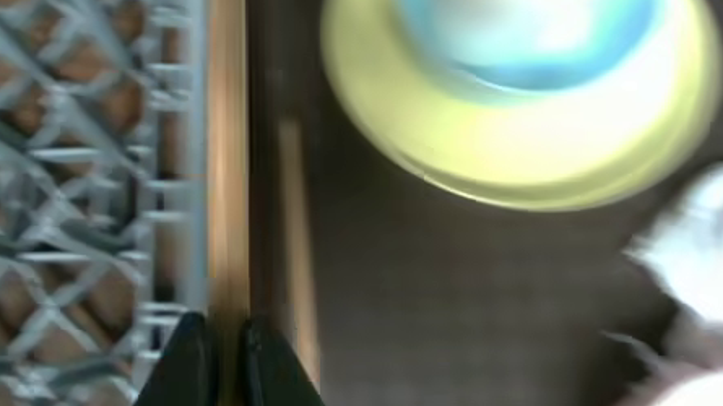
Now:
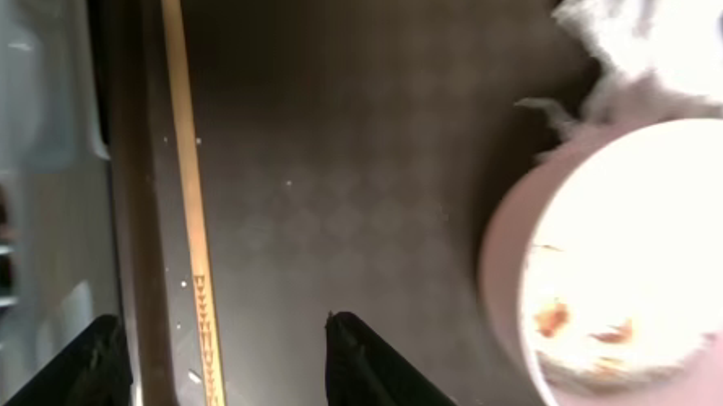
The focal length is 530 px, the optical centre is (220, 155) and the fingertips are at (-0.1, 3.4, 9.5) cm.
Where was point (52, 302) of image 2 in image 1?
out of view
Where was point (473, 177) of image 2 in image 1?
[570, 403]
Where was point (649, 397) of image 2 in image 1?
out of view
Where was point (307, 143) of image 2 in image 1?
[411, 365]
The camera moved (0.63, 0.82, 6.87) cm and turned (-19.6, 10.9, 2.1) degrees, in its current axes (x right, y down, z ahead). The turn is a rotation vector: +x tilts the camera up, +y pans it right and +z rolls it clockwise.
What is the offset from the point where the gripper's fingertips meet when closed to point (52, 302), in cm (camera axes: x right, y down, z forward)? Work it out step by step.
Match in image 1: out of view, so can't triangulate
Depth ≈ 13.9 cm
Right of the camera = (x - centre x) · depth / focal length = (52 - 220) · 13.9 / 530 = -4.4 cm
Down from the camera = (y - centre y) · depth / focal length = (302 - 155) · 13.9 / 530 = 3.9 cm
From the fingertips = (right, down, depth) - fingertips = (-4.4, 3.9, 13.9) - (-0.1, 3.4, 9.5) = (-4.3, 0.5, 4.4) cm
If I closed now, would that point be between the fingertips? no
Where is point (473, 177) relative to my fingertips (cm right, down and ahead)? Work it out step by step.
Match in image 1: (570, 403)
Lens distortion: small
Corrected for the turn = (570, 403) rotated by (19.6, -10.9, -2.1) degrees = (422, 184)
Shift in x = 422 - 473 = -51 px
Pixels from centre = 422 - 220 = 202 px
Depth = (focal length · move right - pixels from centre · move ahead) / shift = (530 · 0.63 - 202 · 6.87) / (-51) = (333.9 - 1387.74) / (-51) = -1053.84 / (-51) = 20.7 cm
Right of the camera = (x - centre x) · depth / focal length = (473 - 220) · 20.7 / 530 = 9.9 cm
Down from the camera = (y - centre y) · depth / focal length = (177 - 155) · 20.7 / 530 = 0.9 cm
From the fingertips = (right, down, depth) - fingertips = (9.9, 0.9, 20.7) - (-0.1, 3.4, 9.5) = (10.0, -2.5, 11.2) cm
If I closed now, would that point be between the fingertips? no
